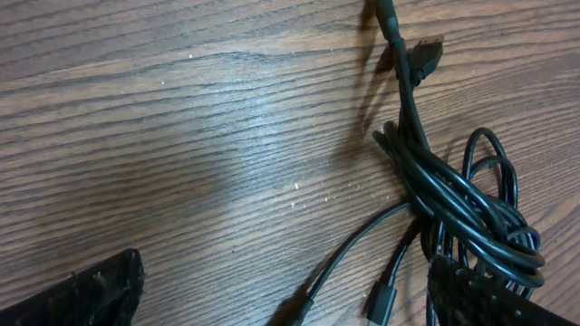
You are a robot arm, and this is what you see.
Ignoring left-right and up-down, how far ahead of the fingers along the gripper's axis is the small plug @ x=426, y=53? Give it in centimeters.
approx. 11.3 centimeters
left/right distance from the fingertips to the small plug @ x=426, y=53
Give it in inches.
right: 3.2 inches
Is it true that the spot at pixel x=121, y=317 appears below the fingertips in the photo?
yes
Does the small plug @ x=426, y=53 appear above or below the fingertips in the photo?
above
